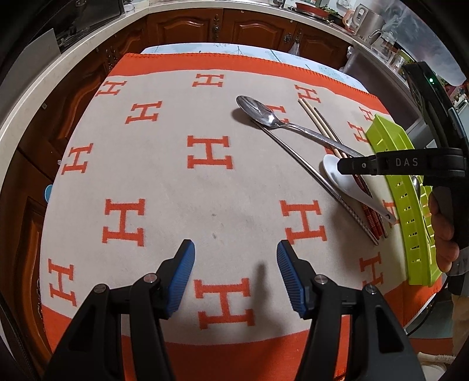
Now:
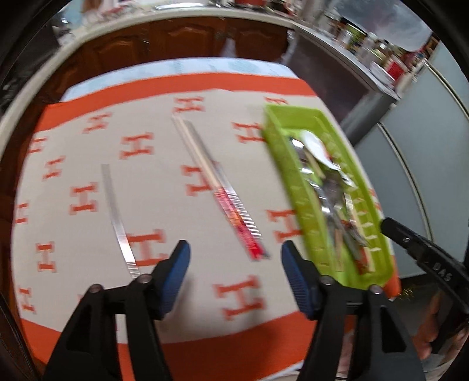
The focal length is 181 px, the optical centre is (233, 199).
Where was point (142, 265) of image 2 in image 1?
[298, 239]
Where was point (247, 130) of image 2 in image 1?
[357, 130]
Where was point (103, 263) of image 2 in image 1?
[243, 235]
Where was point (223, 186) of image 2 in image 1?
hidden
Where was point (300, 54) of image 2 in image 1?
[358, 70]
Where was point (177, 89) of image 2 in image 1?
[289, 76]
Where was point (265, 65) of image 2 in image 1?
[345, 76]
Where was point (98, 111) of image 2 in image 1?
[204, 70]
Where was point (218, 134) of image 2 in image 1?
[339, 127]
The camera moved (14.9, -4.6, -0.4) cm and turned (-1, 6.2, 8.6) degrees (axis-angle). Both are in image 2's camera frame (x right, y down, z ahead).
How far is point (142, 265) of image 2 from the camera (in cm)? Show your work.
In image 1: (298, 239)
Lens distortion: too large to triangulate
Estimated depth ≈ 17.2 cm
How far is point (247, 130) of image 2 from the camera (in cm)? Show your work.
In image 1: (357, 130)
Lens distortion: too large to triangulate
Estimated depth ≈ 27.4 cm
